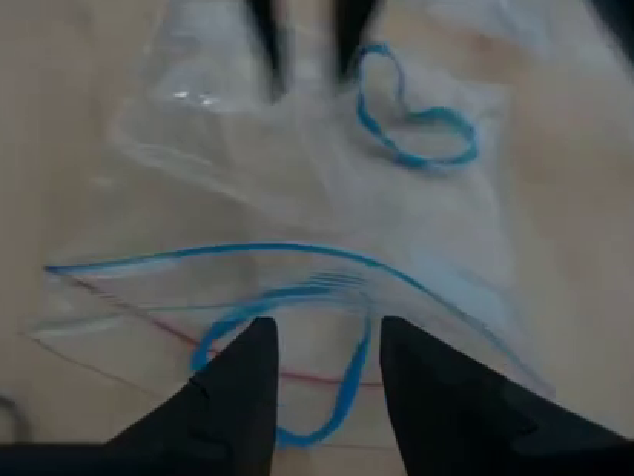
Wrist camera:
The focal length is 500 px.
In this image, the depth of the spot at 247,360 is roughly 8.1 cm.
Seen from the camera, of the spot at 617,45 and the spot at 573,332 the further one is the spot at 617,45.
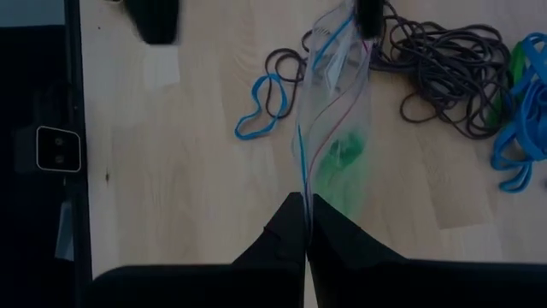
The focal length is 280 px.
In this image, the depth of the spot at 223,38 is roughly 28.9 cm.
